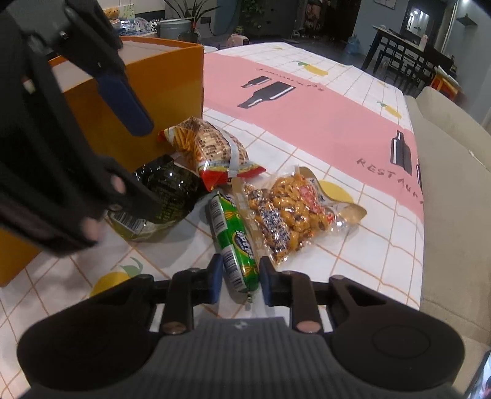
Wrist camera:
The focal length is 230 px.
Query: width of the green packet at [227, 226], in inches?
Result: Looks like 0.8 inches.
